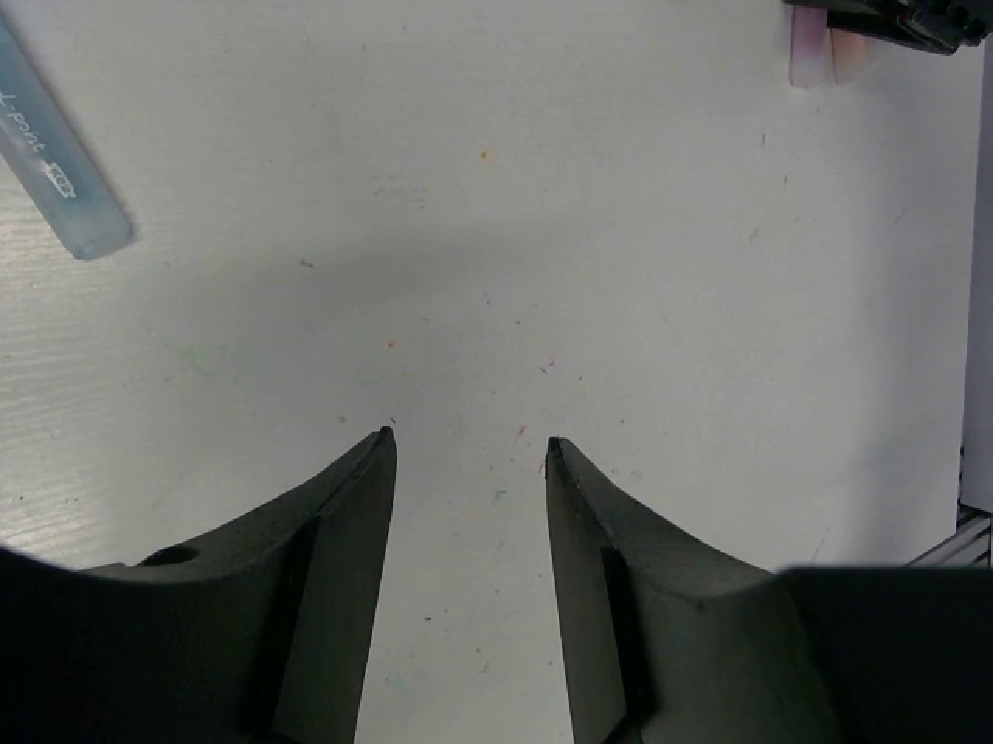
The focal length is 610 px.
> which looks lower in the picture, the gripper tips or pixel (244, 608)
Pixel (244, 608).
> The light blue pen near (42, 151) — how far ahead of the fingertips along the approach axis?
Roughly 115 millimeters.
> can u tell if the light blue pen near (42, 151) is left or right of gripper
Left.
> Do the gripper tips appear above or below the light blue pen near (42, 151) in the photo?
Below.
